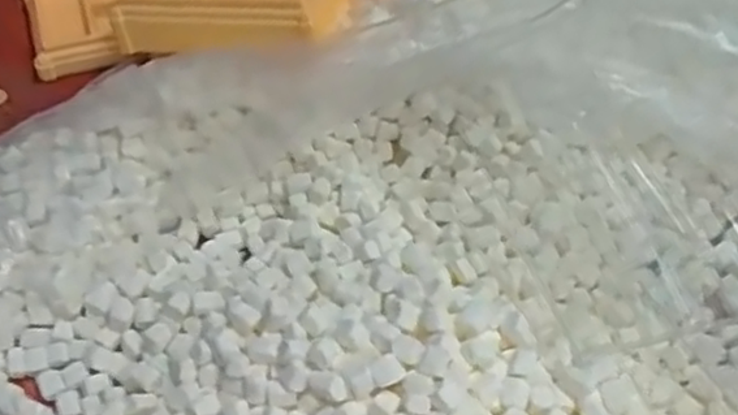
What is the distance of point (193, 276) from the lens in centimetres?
45.6

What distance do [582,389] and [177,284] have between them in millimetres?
212

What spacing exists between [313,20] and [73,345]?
236 mm

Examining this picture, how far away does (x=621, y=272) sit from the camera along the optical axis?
48.7 cm

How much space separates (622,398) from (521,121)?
0.17m

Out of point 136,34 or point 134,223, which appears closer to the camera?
point 134,223

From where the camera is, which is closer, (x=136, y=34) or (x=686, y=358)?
(x=686, y=358)

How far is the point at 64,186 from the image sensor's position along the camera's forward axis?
0.47m

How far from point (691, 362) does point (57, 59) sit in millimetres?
429

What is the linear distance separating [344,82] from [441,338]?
0.525 ft

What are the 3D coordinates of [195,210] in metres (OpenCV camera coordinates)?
(-0.105, 0.002, 0.492)

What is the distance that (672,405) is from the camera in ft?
1.46

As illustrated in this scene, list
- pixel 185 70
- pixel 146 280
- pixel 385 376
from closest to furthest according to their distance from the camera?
1. pixel 385 376
2. pixel 146 280
3. pixel 185 70

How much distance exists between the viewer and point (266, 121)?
51.7 cm

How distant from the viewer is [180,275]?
0.46m

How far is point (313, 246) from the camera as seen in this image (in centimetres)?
47.1

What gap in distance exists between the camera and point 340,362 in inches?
15.99

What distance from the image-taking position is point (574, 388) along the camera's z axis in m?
0.42

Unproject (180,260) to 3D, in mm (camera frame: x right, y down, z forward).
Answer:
(-109, 31, 469)

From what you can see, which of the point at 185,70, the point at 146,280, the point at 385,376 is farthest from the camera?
the point at 185,70

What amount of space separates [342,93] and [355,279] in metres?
0.11

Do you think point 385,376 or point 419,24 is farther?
point 419,24

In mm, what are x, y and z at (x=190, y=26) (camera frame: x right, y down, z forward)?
(-114, -115, 517)
